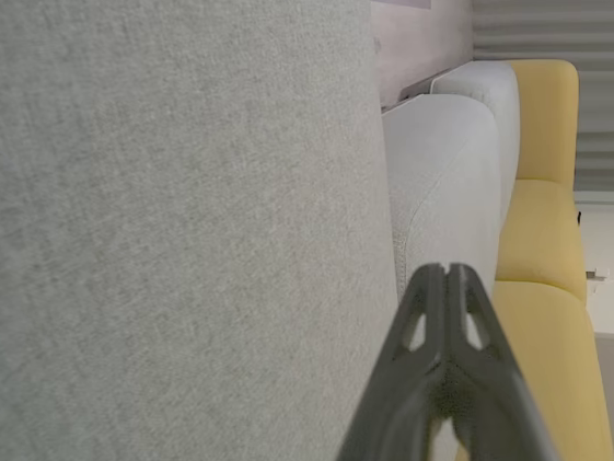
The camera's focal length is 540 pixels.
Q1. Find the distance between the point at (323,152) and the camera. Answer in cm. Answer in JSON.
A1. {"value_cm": 26.2}

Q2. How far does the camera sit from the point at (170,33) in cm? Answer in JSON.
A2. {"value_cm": 16.7}

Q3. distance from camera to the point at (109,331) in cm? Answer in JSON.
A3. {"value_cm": 15.0}

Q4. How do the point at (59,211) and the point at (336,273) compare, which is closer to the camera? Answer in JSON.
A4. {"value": "point at (59,211)"}

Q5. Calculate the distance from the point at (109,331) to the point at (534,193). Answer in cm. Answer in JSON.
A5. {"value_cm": 257.2}

